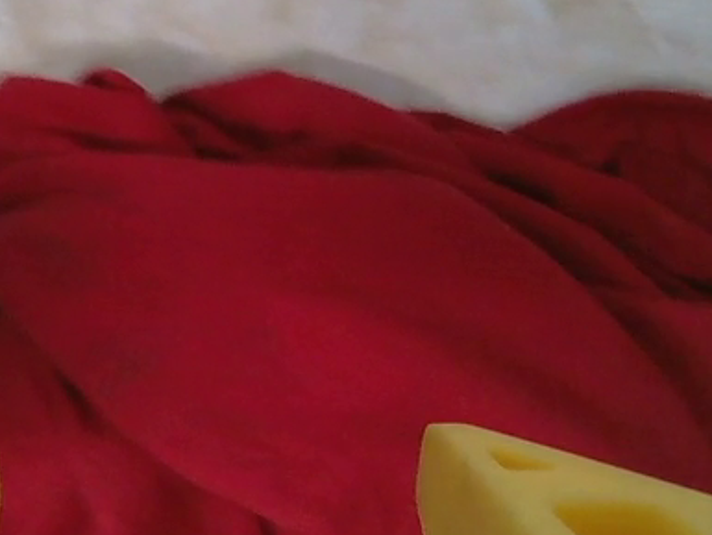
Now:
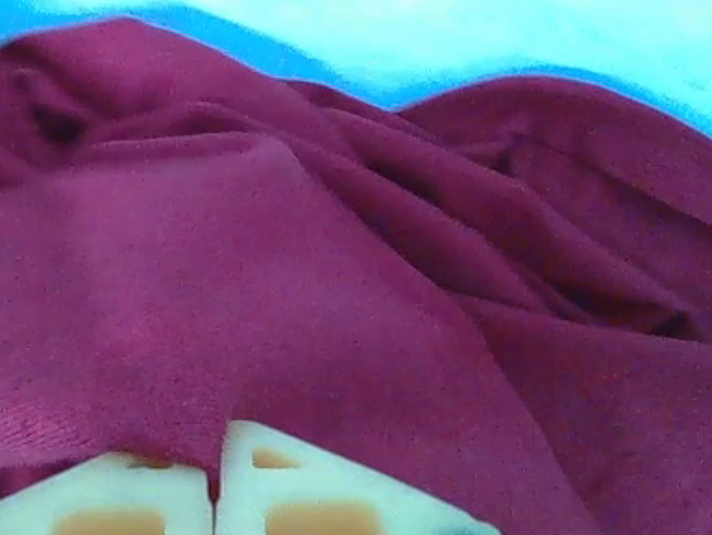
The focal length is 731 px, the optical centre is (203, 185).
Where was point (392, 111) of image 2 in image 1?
[508, 131]
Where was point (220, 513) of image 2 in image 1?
on the gripper
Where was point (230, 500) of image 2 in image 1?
on the gripper
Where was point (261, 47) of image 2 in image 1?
[381, 82]
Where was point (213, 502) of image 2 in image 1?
on the gripper
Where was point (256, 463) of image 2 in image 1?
on the gripper
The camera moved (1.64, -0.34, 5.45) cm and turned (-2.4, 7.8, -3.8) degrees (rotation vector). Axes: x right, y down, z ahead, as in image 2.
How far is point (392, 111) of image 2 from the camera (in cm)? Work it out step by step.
Same point in image 1: (508, 131)
Lens distortion: small
With the camera's turn undone = (508, 131) rotated by (2.4, -7.8, 3.8) degrees = (401, 120)
Disparity in x = 401 - 392 = 9 px, too small to triangulate
Depth by eye ~ 26.0 cm
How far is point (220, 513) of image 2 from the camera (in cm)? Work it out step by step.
Same point in image 1: it moves with the camera, so can't triangulate
Depth by eye ~ 6.8 cm
